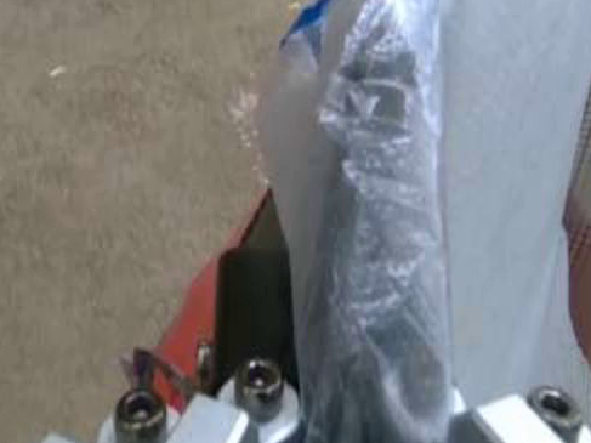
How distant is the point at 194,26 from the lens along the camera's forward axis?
60.9 centimetres

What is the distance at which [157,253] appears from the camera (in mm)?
492

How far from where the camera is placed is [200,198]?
0.527 m

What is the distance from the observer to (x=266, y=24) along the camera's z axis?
64.2cm

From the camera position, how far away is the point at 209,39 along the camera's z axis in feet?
1.993

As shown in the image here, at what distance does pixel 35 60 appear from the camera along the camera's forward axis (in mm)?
529

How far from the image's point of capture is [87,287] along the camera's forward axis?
460mm

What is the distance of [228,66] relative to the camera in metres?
0.602

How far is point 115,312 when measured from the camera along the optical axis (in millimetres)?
460
